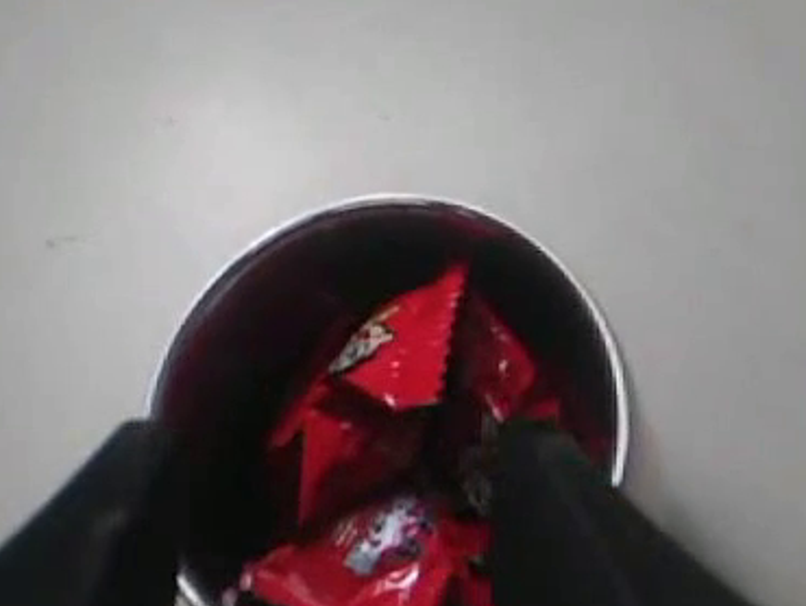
Image vertical correction to aim the gripper at the red candy located at (373, 580) = down
